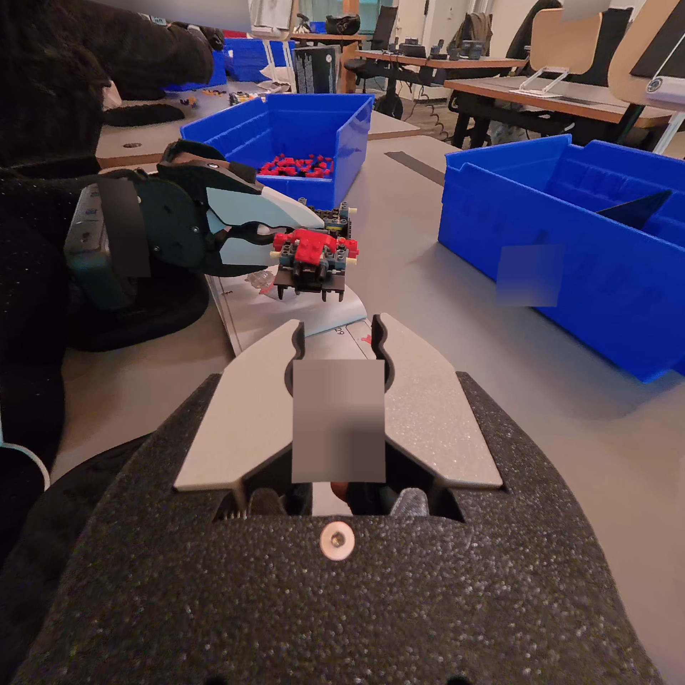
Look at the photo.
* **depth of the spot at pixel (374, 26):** 470.7 cm
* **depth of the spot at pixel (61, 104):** 30.7 cm
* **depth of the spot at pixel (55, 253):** 23.8 cm
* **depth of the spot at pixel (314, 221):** 24.2 cm
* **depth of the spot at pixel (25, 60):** 25.0 cm
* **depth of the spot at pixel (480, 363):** 25.5 cm
